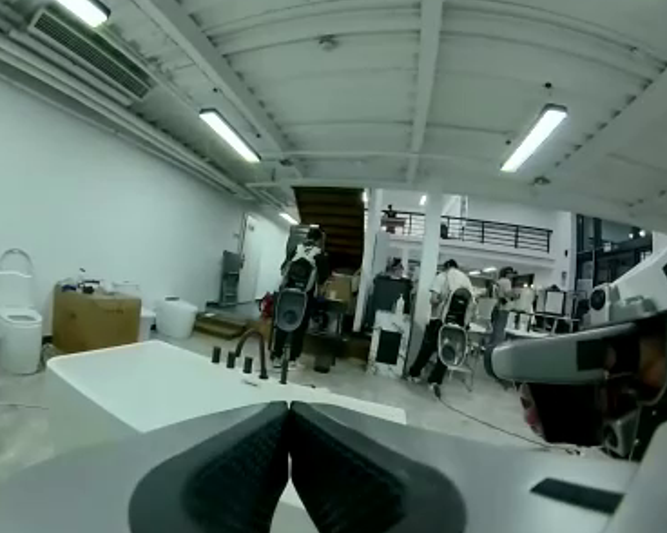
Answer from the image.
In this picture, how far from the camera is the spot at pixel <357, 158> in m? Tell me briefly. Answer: Its depth is about 3.84 m.
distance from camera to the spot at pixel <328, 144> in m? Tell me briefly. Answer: Estimated at 3.51 m.
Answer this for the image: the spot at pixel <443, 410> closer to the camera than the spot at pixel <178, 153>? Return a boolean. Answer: true
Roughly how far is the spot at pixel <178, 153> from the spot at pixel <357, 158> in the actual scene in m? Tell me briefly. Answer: About 2.50 m, straight-line.
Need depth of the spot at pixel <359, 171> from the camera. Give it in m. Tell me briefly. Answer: The camera is 4.22 m from the spot at pixel <359, 171>.
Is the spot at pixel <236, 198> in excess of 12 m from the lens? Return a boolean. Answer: false
